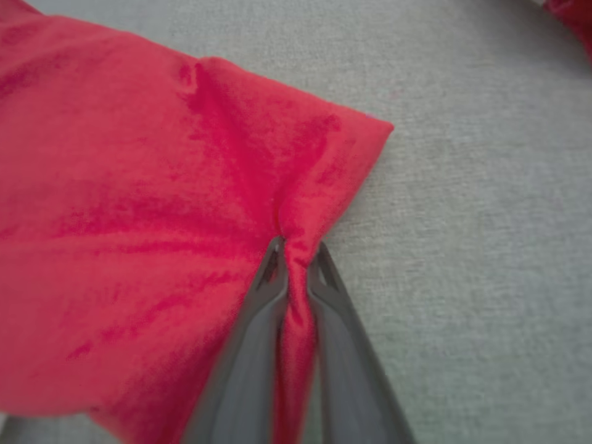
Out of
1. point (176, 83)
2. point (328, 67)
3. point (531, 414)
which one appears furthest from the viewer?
point (328, 67)

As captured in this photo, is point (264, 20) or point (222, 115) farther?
point (264, 20)

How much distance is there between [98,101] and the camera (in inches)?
4.12

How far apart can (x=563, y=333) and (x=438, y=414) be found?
0.04 m

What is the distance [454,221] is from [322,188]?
0.05 meters

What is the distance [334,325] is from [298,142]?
0.06 m

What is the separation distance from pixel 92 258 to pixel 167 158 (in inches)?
1.51

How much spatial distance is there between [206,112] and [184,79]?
0.02 meters

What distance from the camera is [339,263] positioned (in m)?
0.10

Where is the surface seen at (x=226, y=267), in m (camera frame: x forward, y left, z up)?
(0.092, 0.021, -0.014)

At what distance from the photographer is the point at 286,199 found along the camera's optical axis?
96mm

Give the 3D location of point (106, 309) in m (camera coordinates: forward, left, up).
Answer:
(0.083, 0.053, -0.025)

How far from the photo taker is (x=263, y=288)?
77mm

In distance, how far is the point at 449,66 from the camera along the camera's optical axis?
0.14m

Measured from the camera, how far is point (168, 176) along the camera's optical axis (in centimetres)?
9.7

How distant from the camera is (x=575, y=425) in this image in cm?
7.8

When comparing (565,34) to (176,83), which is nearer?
(176,83)

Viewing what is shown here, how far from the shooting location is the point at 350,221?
4.17 inches

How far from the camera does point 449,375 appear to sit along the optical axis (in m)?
0.08

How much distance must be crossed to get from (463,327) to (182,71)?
127 millimetres

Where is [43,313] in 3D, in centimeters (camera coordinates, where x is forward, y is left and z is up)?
(8.2, 7.1, -2.6)

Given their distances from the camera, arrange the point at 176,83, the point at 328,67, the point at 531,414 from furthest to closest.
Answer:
the point at 328,67 > the point at 176,83 > the point at 531,414
